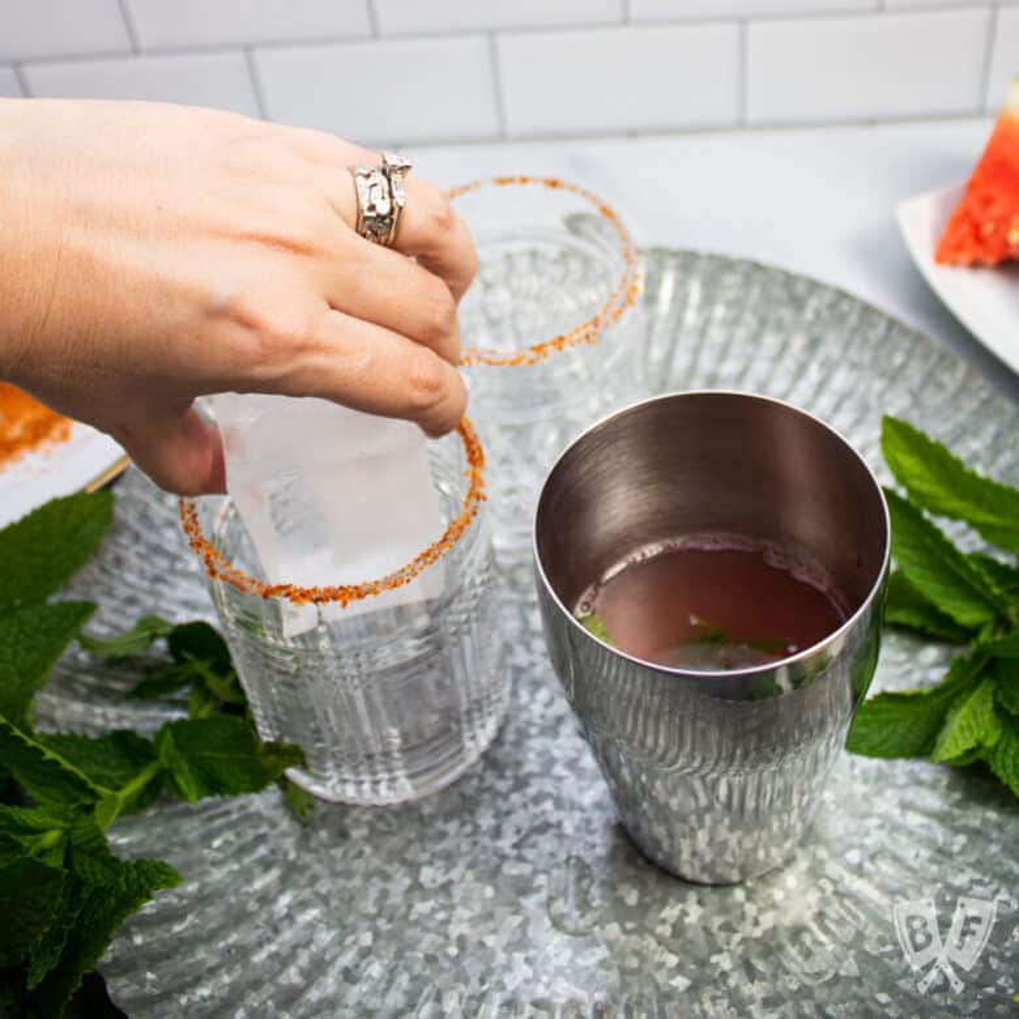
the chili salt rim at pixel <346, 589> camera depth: 21.3 inches
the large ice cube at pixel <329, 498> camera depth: 21.5 inches
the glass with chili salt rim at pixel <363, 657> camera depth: 22.4 inches
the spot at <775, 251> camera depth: 30.0 inches
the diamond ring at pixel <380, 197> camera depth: 20.6 inches
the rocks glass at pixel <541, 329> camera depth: 27.8 inches
